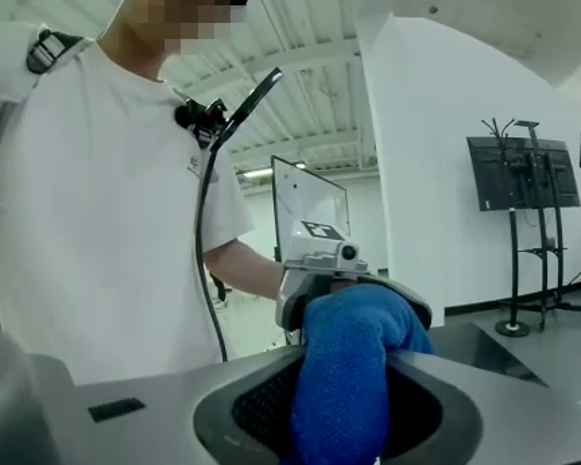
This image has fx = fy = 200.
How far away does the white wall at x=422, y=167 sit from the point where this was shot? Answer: Approximately 0.83 meters
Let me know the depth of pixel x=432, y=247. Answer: Approximately 0.79 meters
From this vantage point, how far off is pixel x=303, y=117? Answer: Approximately 2.70 meters
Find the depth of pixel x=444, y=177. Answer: Approximately 1.45 meters
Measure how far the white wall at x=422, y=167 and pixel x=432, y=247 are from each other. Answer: Approximately 0.39 meters
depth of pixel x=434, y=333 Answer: Approximately 0.43 meters
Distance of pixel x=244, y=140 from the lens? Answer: Approximately 3.40 meters
